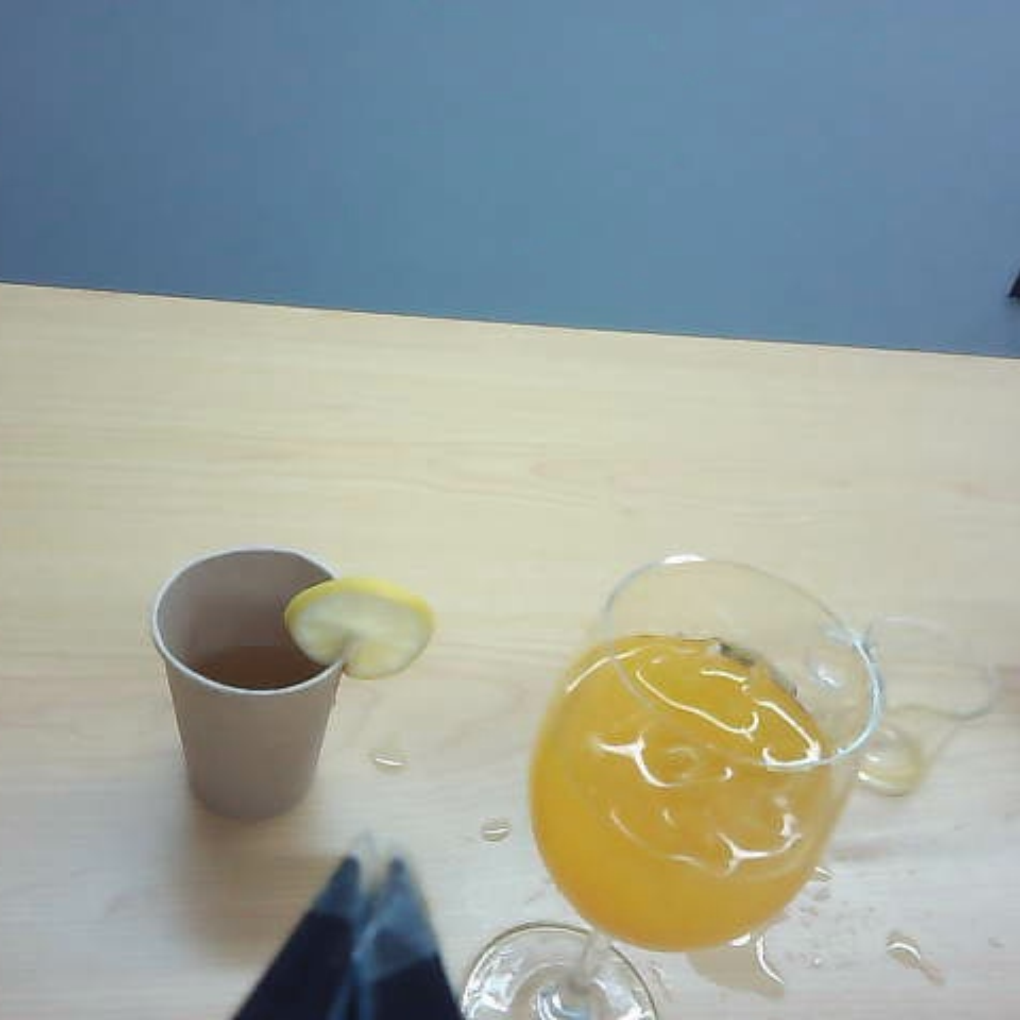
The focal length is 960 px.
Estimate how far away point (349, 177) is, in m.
1.615
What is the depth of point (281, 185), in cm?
161.0
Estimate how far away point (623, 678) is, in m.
0.252
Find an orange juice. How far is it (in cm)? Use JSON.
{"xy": [687, 795], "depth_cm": 23.9}
